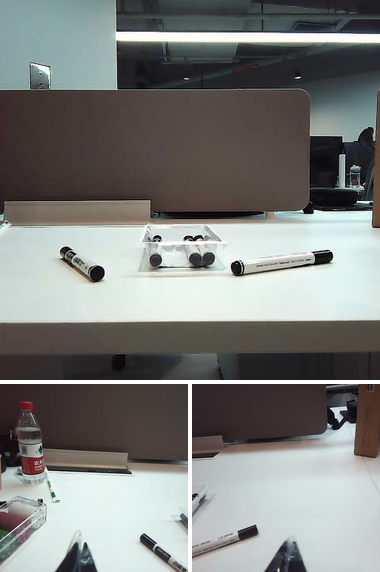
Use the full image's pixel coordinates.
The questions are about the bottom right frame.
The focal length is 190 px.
### what is distance of the white marker @ <214, 541> to the camera
Measure in cm. Answer in JSON.
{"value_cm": 31.0}

### Whether the white marker @ <214, 541> is to the gripper's right. Answer in JSON.
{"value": false}

